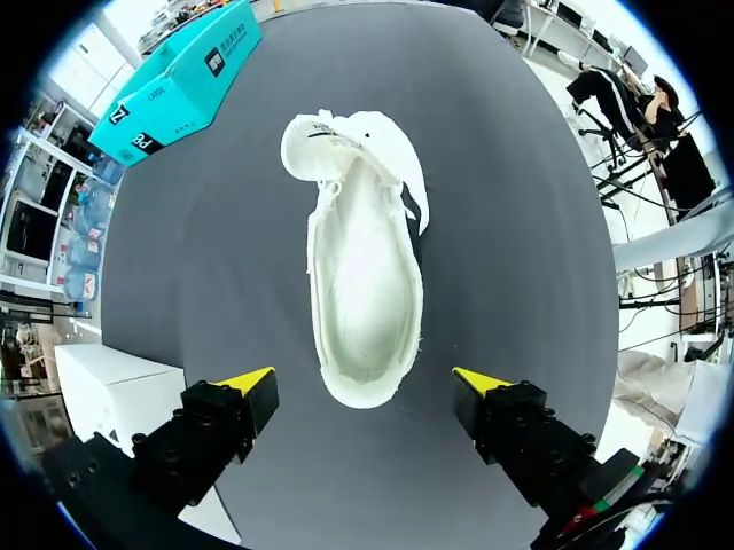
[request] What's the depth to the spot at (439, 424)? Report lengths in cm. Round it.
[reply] 23cm
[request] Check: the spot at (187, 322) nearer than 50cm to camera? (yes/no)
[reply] yes
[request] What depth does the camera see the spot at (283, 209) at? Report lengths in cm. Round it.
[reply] 27cm
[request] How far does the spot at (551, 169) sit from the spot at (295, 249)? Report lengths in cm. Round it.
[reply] 39cm
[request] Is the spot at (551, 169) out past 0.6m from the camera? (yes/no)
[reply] no
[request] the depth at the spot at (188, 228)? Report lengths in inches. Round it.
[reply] 11in
